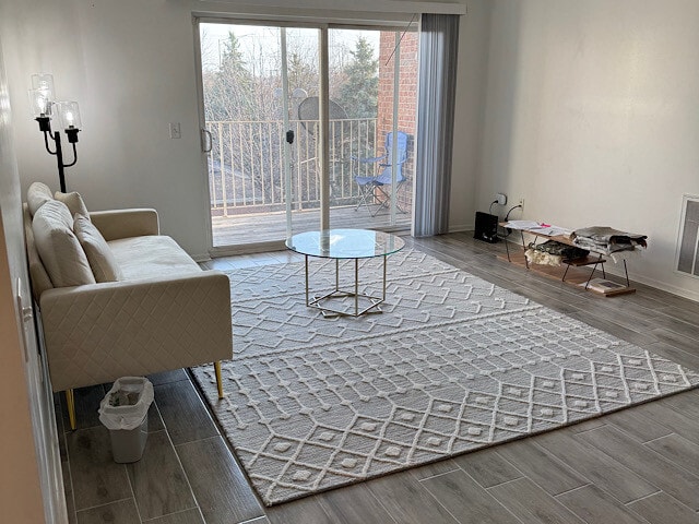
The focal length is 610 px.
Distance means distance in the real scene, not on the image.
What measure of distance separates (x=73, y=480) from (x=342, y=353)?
154 cm

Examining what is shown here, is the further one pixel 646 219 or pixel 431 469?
pixel 646 219

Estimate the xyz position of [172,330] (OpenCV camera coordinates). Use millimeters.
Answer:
(-783, 301, 2680)

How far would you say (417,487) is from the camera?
229 centimetres

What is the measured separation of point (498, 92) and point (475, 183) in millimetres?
961

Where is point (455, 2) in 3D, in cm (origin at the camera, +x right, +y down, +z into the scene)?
(101, -247, 578)

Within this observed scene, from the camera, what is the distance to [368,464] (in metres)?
2.41

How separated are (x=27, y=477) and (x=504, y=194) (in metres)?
5.63

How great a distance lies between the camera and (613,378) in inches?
124

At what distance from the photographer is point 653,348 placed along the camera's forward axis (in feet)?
11.6

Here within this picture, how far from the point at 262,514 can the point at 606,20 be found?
446 cm

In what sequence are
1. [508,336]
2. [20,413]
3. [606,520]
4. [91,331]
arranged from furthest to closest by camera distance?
1. [508,336]
2. [91,331]
3. [606,520]
4. [20,413]

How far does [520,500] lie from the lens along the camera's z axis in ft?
7.27

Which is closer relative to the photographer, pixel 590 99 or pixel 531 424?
pixel 531 424

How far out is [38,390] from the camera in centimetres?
133

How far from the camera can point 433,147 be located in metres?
6.00

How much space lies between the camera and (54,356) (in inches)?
97.2

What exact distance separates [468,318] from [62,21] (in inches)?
142

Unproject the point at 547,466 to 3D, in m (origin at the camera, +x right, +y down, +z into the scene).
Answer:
(0.79, 0.82, 2.42)

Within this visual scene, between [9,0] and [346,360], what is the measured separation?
135 inches

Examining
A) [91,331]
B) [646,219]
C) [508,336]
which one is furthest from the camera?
[646,219]

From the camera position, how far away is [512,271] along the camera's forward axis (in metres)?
5.06
